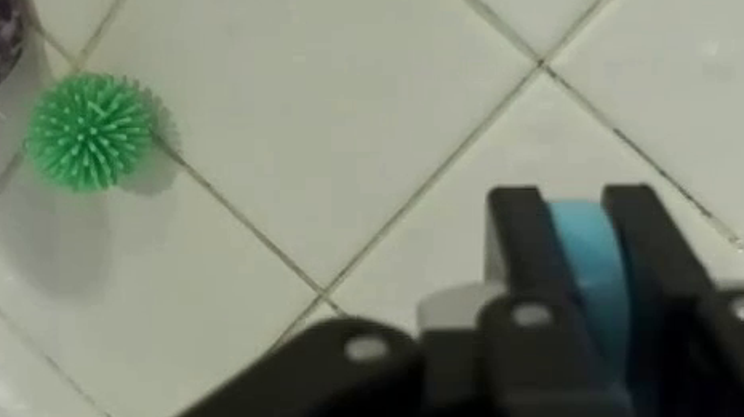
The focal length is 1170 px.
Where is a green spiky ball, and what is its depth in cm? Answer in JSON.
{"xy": [96, 111], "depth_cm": 36.2}
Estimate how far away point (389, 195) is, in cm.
36.4
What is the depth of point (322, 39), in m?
0.354
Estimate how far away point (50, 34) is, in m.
0.393
